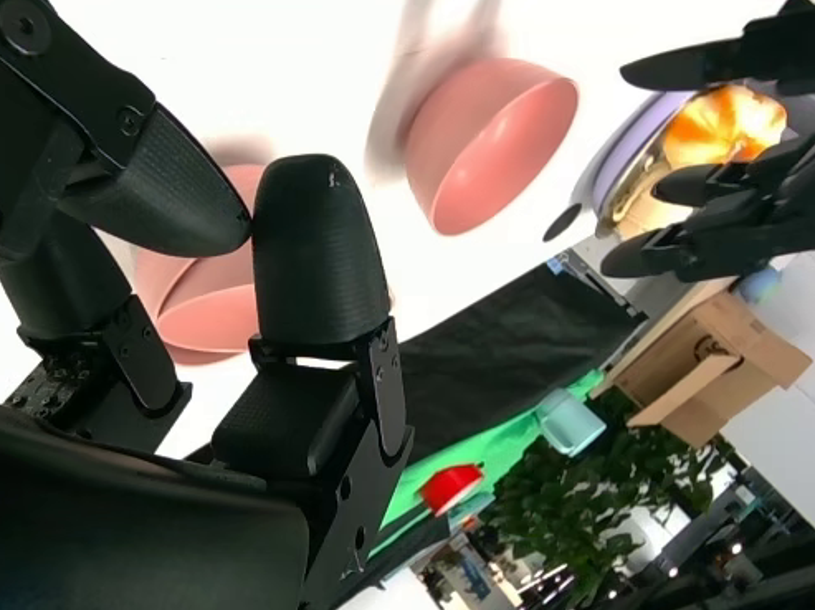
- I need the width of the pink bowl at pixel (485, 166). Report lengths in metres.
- 0.100 m.
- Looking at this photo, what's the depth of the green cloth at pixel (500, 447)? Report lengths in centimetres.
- 108.7 cm.
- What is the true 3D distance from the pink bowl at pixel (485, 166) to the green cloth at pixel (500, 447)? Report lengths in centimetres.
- 73.0 cm.
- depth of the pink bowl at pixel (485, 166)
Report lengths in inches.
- 17.3 in.
